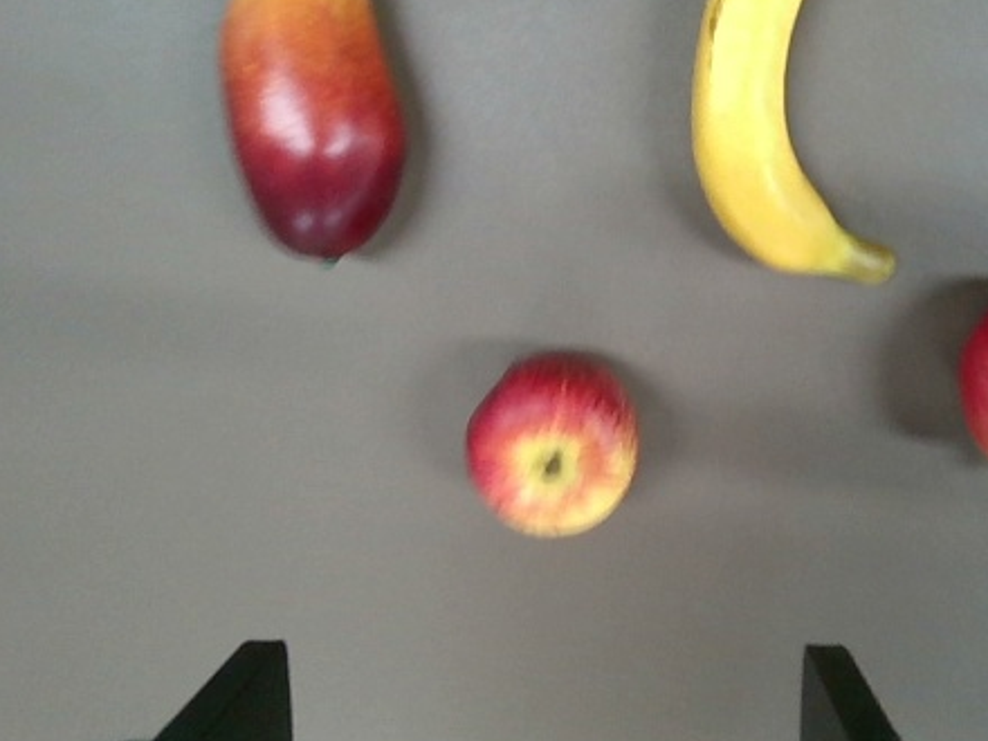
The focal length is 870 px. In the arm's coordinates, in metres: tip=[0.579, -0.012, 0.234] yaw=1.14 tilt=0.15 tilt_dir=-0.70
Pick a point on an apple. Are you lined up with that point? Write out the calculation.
Apple: pixel (551, 445)
Where the gripper would land: (592, 410)
Offset right in the image ~ -0.016 m
Offset up in the image ~ -0.013 m
Image right, in the arm's axes = (cos(yaw), sin(yaw)) = (cos(1.14), sin(1.14)) = (0.418, 0.909)
Image up, in the arm's axes = (-sin(yaw), cos(yaw)) = (-0.909, 0.418)
Move = offset right * image right + offset up * image up = -0.016 * (0.418, 0.909) + (-0.013) * (-0.909, 0.418) = (0.005, -0.020) m
Target = tip + move = (0.579, -0.012) + (0.005, -0.020) = (0.584, -0.032) m
Distance to move = sqrt(0.005**2 + (-0.020)**2) = 0.021 m
Lined up (within 0.02 m)? 0.021 >= 0.02, so no
